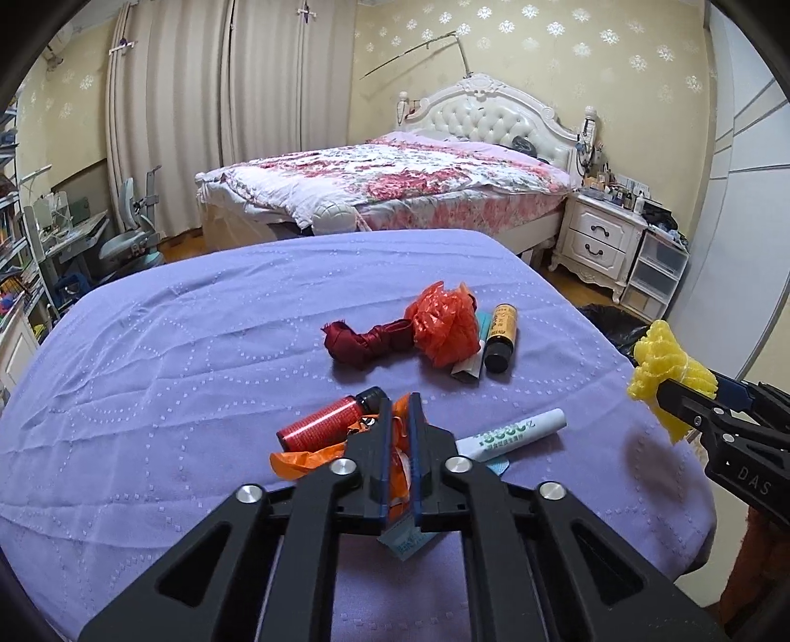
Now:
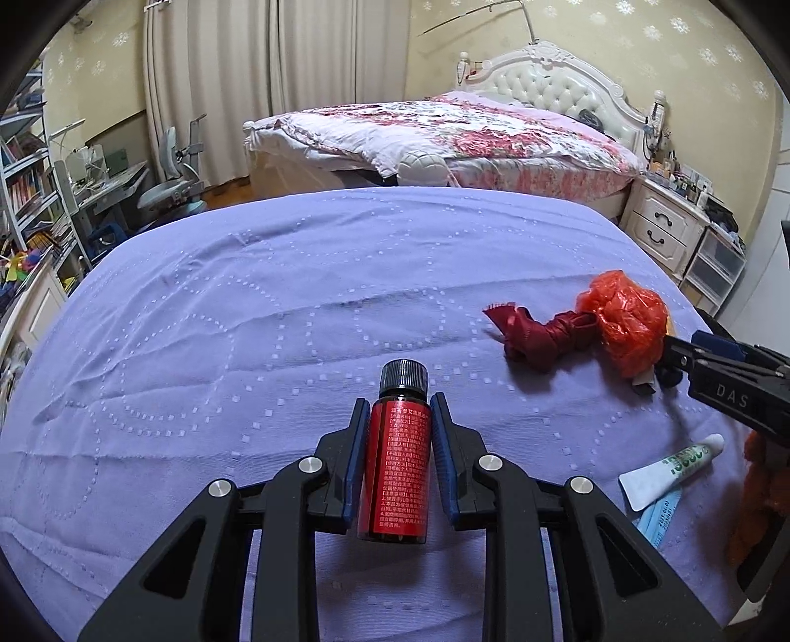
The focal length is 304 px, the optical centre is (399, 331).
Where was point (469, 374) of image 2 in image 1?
[302, 374]
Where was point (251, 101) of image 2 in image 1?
[203, 152]
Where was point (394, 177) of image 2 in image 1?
[309, 227]
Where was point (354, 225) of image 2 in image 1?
[255, 275]
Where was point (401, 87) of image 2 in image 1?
[344, 131]
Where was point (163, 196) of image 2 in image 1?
[122, 247]
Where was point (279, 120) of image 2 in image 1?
[225, 173]
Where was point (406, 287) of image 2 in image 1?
[277, 318]
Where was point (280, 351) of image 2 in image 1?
[189, 366]
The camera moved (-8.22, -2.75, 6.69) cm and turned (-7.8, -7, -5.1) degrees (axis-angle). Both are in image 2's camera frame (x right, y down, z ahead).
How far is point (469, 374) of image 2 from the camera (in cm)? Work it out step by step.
Match in image 1: (302, 374)
Lens distortion: small
Corrected for the turn = (302, 374) rotated by (7.8, 7, 5.1) degrees = (341, 325)
Shift in x = 341 - 469 = -128 px
Pixels from centre = 341 - 399 = -58 px
Depth = (focal length · move right - pixels from centre · move ahead) / shift = (304 · (-8.22) - (-58) · 6.69) / (-128) = (-2498.88 - (-388.02)) / (-128) = -2110.86 / (-128) = 16.5 cm
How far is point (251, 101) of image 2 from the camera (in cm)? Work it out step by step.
Match in image 1: (203, 152)
Lens distortion: too large to triangulate
Depth ≈ 173.8 cm
